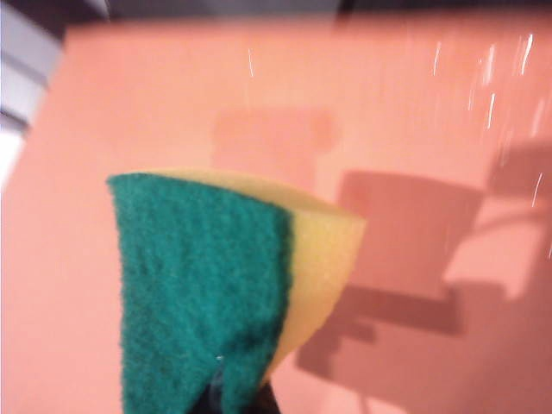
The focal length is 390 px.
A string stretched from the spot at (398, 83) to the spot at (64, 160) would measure 31 cm.
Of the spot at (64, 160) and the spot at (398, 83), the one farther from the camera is the spot at (64, 160).
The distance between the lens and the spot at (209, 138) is 29 cm.
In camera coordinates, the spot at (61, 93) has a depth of 41 cm.
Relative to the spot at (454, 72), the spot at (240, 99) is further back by 7 cm.
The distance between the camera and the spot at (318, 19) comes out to 28 cm.
